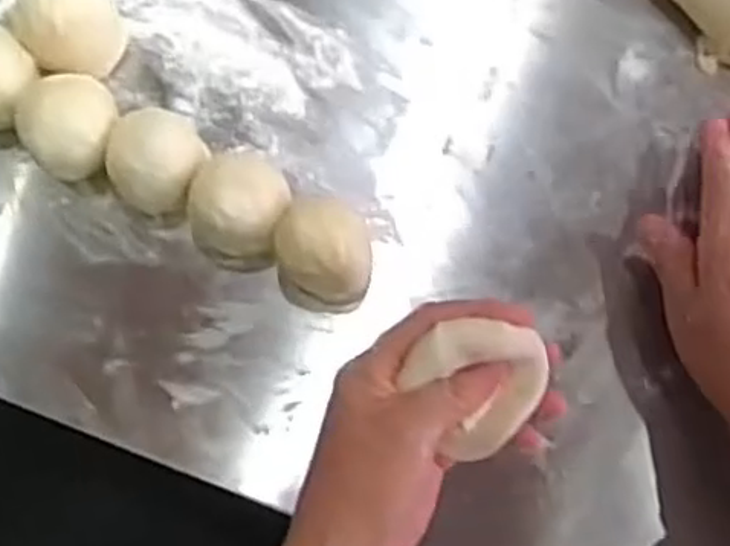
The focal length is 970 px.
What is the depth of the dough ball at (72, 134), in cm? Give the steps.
Edge pixels: (67, 73), (67, 182)
Actual span ≈ 6.0 cm
Apparent span = 182 − 73 = 109 px
Distance = focal length × actual span ÷ apparent span = 970 × 6.0 ÷ 109 = 53.4 cm
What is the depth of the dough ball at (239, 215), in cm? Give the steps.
Edge pixels: (238, 149), (238, 267)
Actual span ≈ 6.5 cm
Apparent span = 267 − 149 = 118 px
Distance = focal length × actual span ÷ apparent span = 970 × 6.5 ÷ 118 = 53.4 cm
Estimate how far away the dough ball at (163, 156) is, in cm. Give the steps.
Edge pixels: (157, 107), (157, 218)
Actual span ≈ 6.1 cm
Apparent span = 218 − 107 = 111 px
Distance = focal length × actual span ÷ apparent span = 970 × 6.1 ÷ 111 = 53.3 cm
